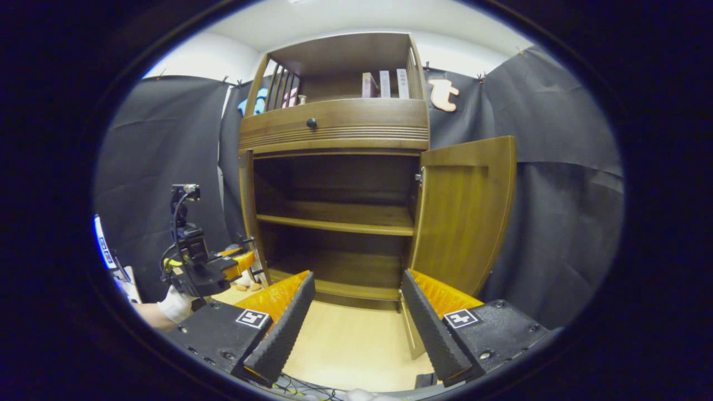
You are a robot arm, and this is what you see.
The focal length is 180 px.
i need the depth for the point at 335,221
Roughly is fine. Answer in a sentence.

The point at 335,221 appears at a camera distance of 551 mm.

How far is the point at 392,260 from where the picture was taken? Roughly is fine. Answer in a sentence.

The point at 392,260 appears at a camera distance of 812 mm.

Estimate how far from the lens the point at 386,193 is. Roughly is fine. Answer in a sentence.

Relative to the camera, the point at 386,193 sits at a depth of 830 mm.

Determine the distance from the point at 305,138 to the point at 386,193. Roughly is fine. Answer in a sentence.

The actual distance between the point at 305,138 and the point at 386,193 is close to 505 mm.

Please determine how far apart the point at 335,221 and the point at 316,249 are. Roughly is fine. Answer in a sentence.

Going straight from the point at 335,221 to the point at 316,249 covers 470 mm.

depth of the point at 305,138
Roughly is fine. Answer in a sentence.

Looking through the camera, the point at 305,138 is about 428 mm away.

